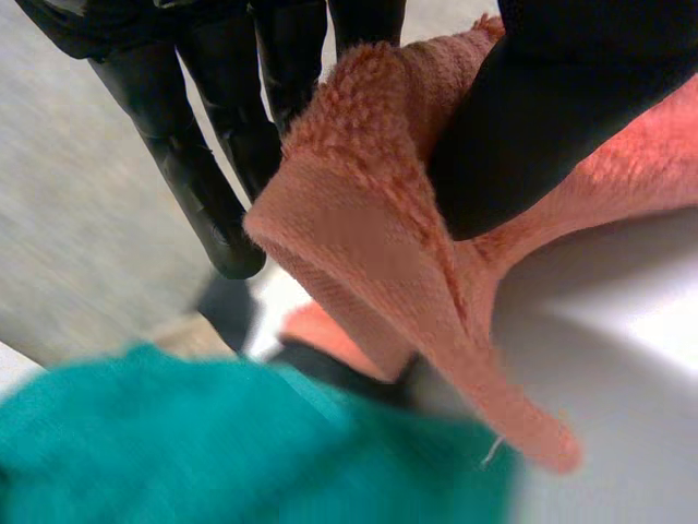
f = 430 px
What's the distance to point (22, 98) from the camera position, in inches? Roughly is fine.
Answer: 19 inches
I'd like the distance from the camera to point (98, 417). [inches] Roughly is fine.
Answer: 9 inches
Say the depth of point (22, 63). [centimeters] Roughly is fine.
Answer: 47 centimeters
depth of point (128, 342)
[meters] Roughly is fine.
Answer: 0.56 meters
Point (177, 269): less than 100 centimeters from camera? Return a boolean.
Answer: true
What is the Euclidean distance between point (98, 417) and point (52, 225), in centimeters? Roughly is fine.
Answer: 37 centimeters
